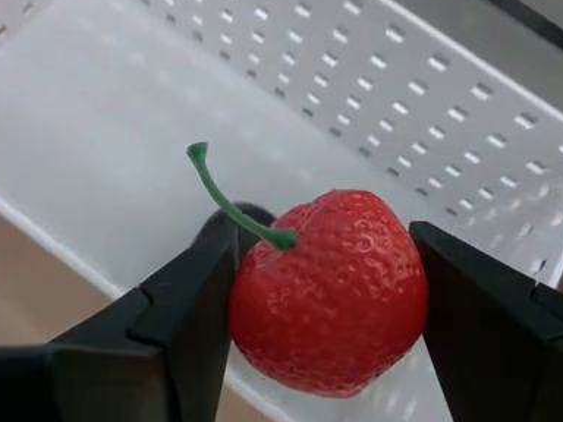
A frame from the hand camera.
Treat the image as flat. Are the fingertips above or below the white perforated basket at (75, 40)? Below.
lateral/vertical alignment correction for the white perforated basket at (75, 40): 5.3 in to the left, 1.1 in up.
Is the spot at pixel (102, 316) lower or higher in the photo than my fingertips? Lower.
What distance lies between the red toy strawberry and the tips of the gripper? Around 1.0 in.
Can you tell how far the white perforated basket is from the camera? Around 11.1 in.
